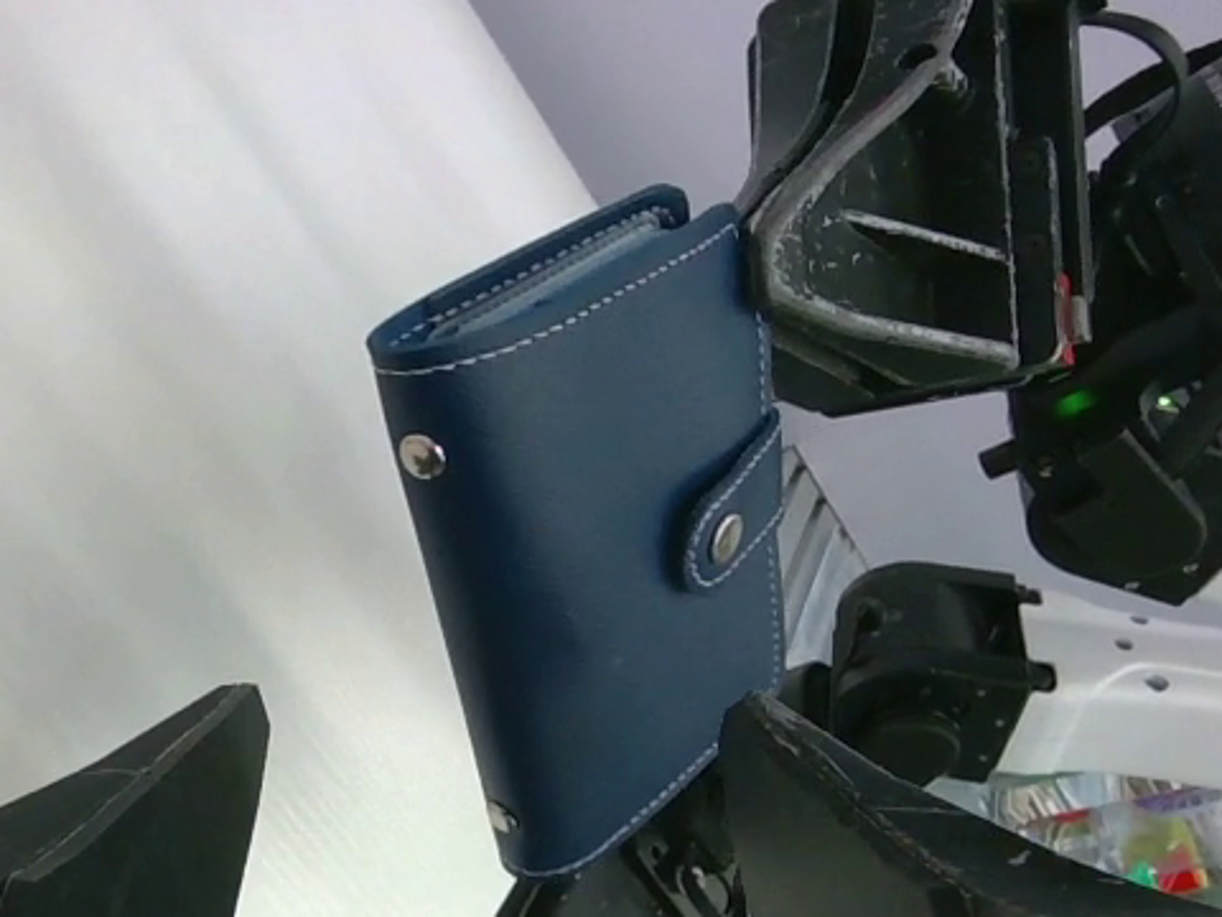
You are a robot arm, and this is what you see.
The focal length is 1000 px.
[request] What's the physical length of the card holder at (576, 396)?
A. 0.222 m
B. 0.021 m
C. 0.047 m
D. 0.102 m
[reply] D.
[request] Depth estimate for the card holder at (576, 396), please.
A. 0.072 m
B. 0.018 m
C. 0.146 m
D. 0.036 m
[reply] C.
